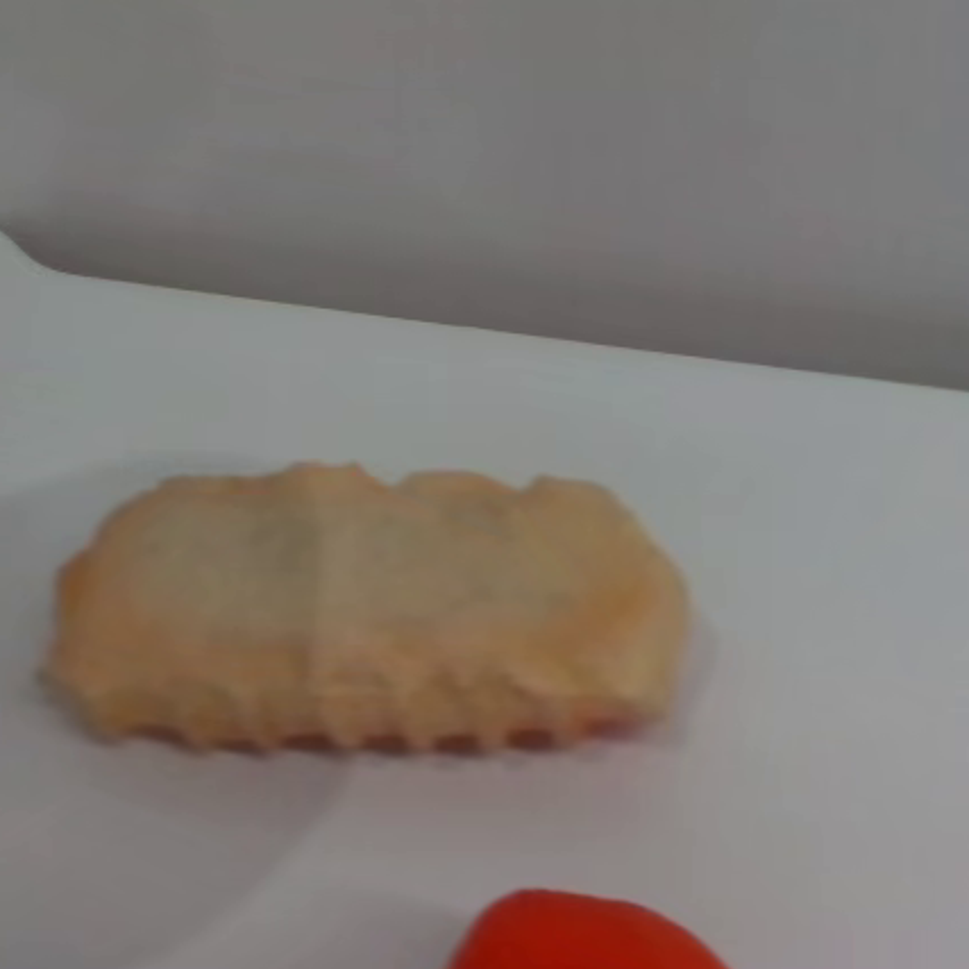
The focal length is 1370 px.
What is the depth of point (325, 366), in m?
0.400
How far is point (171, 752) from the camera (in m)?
0.304
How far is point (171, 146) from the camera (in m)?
0.439
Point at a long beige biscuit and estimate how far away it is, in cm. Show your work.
Position in the image: (300, 604)
Opposite edges: (60, 607), (686, 607)
Size in pixels = 686 - 60 = 626 px
Actual size ≈ 13.7 cm
Depth = focal length * actual size / size in pixels = 1370 * 13.7 / 626 = 30.0 cm
